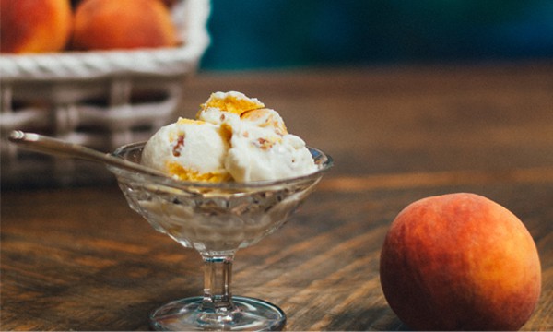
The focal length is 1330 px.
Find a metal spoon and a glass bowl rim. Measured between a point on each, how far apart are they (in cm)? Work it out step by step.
Metal spoon: at (75, 150), depth ≈ 62.6 cm
Glass bowl rim: at (218, 185), depth ≈ 60.3 cm
Gap across the image ≈ 7.0 cm
Depth gap = 62.6 − 60.3 = 2.3 cm
Total distance = √(gap across the image² + depth gap²) = √(7.0² + 2.3²) = 7.4 cm
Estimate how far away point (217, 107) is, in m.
0.67
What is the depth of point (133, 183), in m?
0.63
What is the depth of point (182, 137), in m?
0.65
